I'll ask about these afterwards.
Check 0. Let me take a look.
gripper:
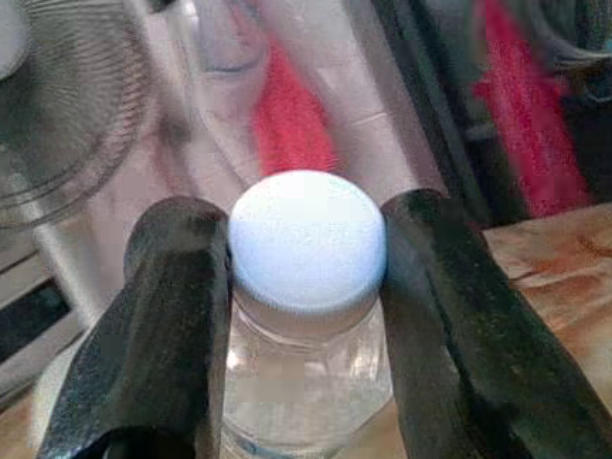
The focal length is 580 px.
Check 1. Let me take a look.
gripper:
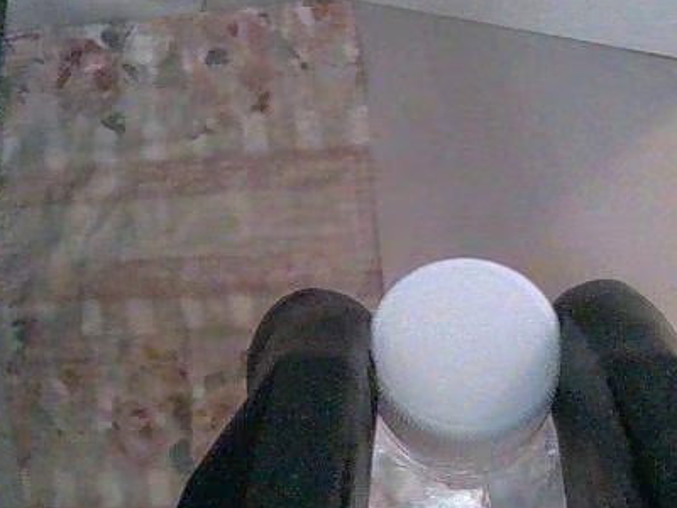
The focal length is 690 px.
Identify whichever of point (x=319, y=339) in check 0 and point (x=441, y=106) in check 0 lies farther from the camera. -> Seen from the camera, of point (x=319, y=339) in check 0 and point (x=441, y=106) in check 0 the further one is point (x=441, y=106) in check 0.
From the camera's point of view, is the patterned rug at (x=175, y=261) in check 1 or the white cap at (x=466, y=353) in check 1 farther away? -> Out of the white cap at (x=466, y=353) in check 1 and the patterned rug at (x=175, y=261) in check 1, the one further from the camera is the patterned rug.
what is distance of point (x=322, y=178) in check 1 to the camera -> The camera sees point (x=322, y=178) in check 1 at a depth of 648 mm.
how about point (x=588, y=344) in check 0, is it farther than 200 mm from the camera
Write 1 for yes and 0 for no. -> 1
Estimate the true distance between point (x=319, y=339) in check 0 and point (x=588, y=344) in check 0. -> Straight-line distance, point (x=319, y=339) in check 0 to point (x=588, y=344) in check 0: 377 mm.
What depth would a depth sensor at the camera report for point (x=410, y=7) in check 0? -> Point (x=410, y=7) in check 0 sits 851 mm from the camera.
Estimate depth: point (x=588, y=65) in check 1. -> In camera coordinates, point (x=588, y=65) in check 1 has a depth of 584 mm.
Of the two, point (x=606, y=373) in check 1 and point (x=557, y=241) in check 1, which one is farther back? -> Between point (x=557, y=241) in check 1 and point (x=606, y=373) in check 1, the one that lies farther from the camera is point (x=557, y=241) in check 1.
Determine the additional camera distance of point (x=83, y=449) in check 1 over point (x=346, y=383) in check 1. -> Point (x=83, y=449) in check 1 sits deeper in the scene than point (x=346, y=383) in check 1, by 656 mm.
